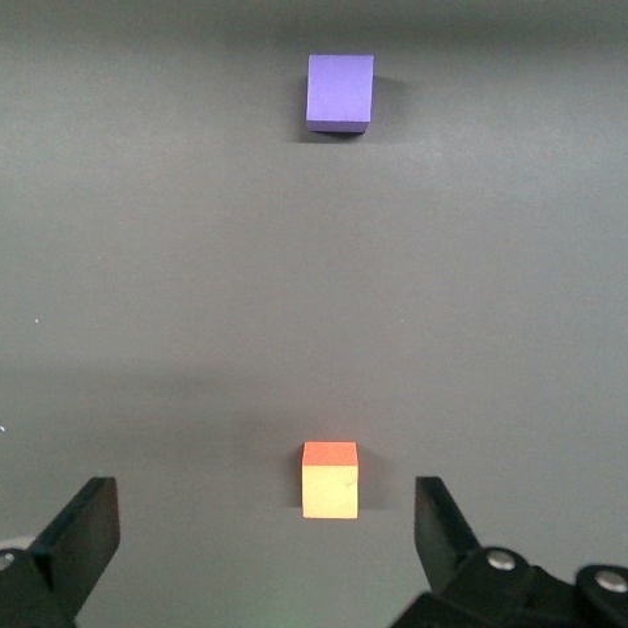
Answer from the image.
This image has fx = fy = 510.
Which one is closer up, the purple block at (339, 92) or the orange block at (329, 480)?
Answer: purple block
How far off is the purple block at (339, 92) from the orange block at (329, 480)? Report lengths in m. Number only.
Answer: 0.398
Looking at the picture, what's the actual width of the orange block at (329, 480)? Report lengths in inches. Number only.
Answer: 2.5
